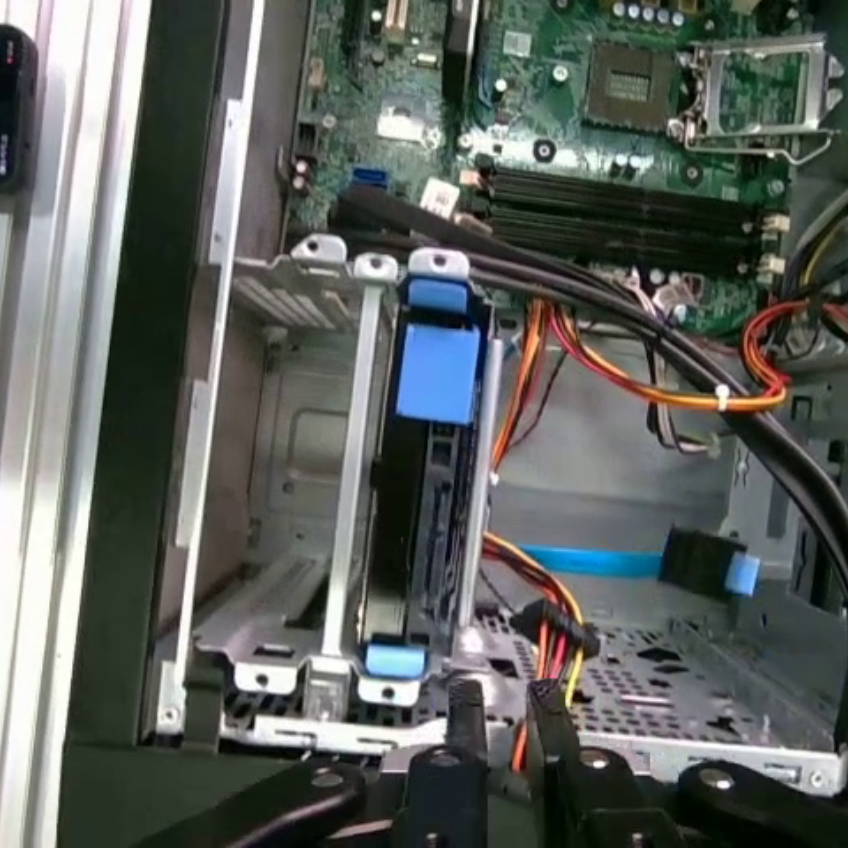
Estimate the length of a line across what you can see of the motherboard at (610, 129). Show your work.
True span ~ 24.4 cm
Opposite edges: (308, 50), (788, 177)
Span in pixels = sqrt((788 - 308)**2 + (177 - 50)**2) = 497 px
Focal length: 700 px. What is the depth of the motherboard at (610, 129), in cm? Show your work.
Distance from the camera = focal length * true span / span in pixels = 700 * 24.4 / 497 = 34.4 cm
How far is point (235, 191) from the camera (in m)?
0.185
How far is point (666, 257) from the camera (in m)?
0.339
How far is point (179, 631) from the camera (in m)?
0.189
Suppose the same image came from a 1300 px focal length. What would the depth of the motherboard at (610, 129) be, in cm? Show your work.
Distance from the camera = focal length * true span / span in pixels = 1300 * 24.4 / 497 = 63.8 cm
